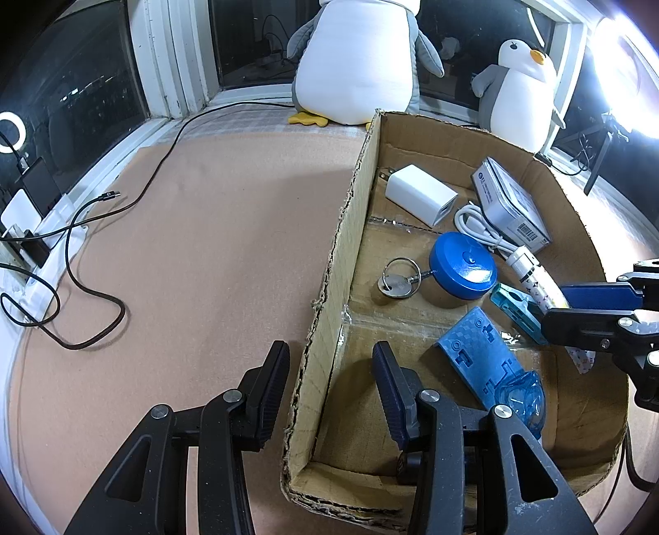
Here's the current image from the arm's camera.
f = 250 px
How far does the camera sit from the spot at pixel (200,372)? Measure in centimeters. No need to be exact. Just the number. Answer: 13
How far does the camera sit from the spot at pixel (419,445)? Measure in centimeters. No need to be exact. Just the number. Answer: 6
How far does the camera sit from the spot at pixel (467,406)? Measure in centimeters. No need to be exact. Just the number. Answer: 11
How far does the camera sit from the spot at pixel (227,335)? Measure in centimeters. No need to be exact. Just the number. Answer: 14
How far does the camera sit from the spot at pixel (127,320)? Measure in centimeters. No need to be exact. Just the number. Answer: 14
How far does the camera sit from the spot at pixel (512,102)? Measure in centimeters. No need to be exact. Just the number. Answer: 23
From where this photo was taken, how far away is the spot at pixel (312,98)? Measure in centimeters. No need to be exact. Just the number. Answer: 27
